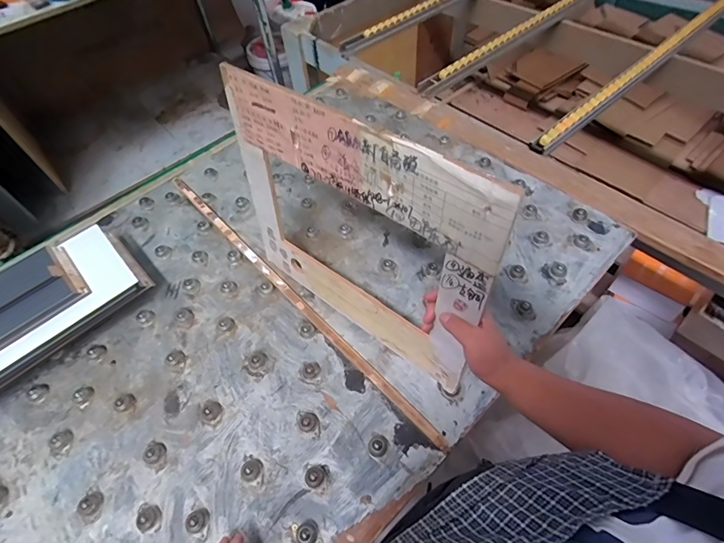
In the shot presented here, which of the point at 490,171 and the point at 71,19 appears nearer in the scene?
the point at 490,171

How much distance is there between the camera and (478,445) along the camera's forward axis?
93.0 cm

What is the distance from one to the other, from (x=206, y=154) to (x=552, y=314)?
88.1 centimetres

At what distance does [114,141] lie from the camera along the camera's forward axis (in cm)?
220.4

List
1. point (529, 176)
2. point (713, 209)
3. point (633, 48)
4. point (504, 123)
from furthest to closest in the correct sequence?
point (504, 123), point (713, 209), point (633, 48), point (529, 176)

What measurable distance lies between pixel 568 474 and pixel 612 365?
2.583ft

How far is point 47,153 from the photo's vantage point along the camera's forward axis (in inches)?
86.41

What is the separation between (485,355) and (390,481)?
0.243 metres

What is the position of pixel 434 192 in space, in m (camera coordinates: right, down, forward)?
(0.074, -0.079, 0.414)

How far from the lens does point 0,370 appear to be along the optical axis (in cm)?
70.5

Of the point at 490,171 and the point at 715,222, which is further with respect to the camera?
the point at 715,222

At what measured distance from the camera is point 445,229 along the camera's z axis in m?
0.434

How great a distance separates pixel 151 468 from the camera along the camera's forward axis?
2.015 ft

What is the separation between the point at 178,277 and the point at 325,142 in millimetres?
490

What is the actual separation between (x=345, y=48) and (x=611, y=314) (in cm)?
107.9

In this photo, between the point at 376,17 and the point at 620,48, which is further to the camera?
the point at 376,17

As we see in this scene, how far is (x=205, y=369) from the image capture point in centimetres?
69.9

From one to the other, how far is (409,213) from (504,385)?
23.8cm

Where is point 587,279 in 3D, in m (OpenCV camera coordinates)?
(0.411, 0.015, 0.745)

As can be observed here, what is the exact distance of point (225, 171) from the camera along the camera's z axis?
98.4 cm

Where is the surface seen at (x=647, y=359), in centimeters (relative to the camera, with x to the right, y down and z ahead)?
(66.8, 20.7, 95.5)

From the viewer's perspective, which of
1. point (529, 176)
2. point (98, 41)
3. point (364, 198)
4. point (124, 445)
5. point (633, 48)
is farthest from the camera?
point (98, 41)

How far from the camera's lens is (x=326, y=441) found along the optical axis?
619 mm
